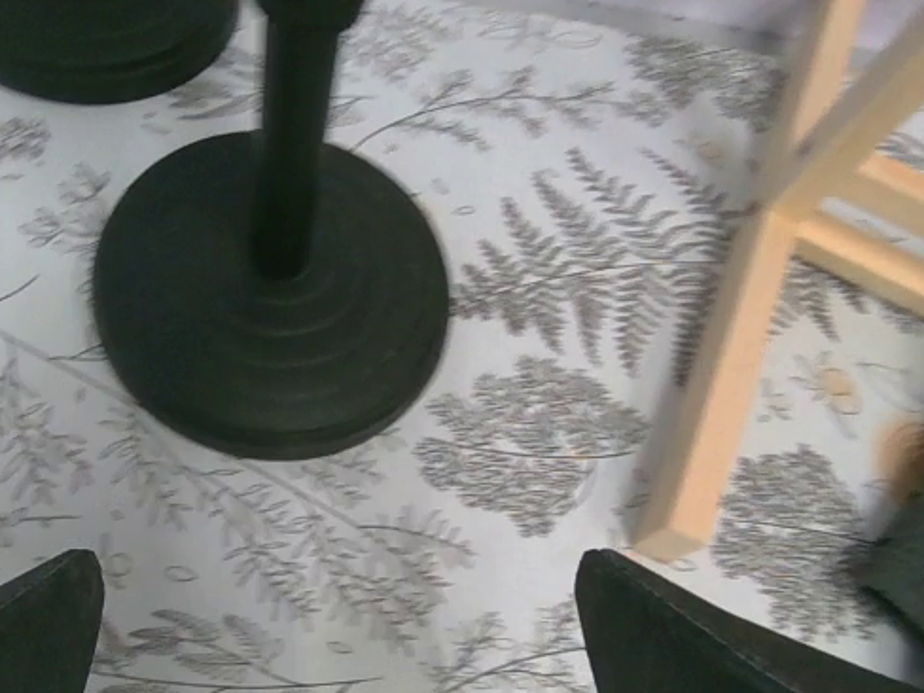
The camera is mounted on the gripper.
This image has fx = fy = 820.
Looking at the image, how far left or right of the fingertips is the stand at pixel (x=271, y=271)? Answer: Best guess: 2.2 centimeters to the left.
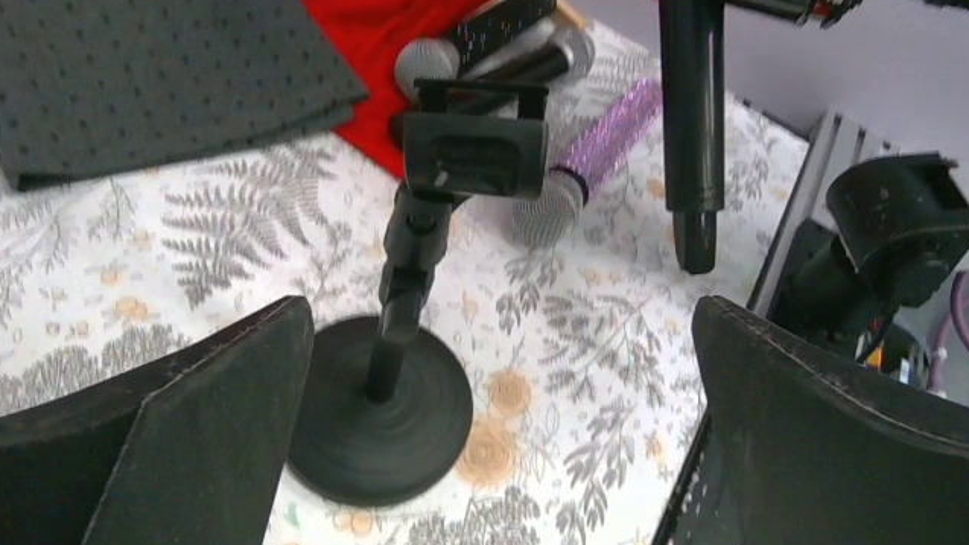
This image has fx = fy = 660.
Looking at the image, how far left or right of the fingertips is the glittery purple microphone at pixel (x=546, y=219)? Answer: Best guess: 2.4 centimeters to the right.
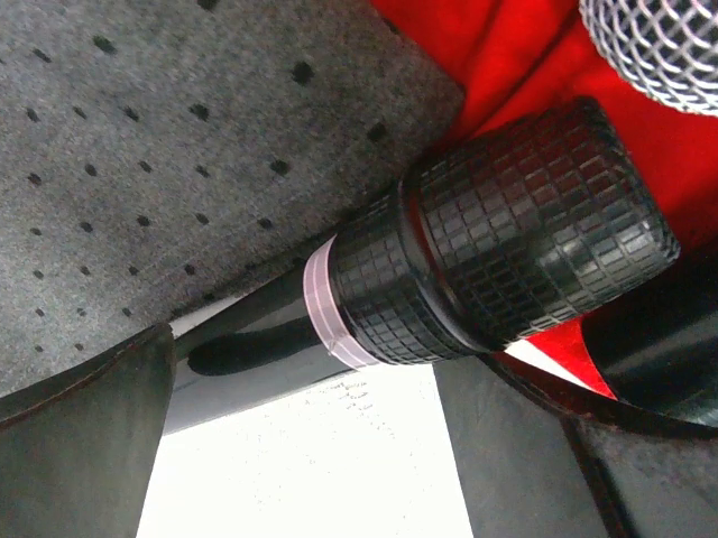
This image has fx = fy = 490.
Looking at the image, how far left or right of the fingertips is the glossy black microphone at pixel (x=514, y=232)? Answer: Best guess: 3.8 centimeters to the right.
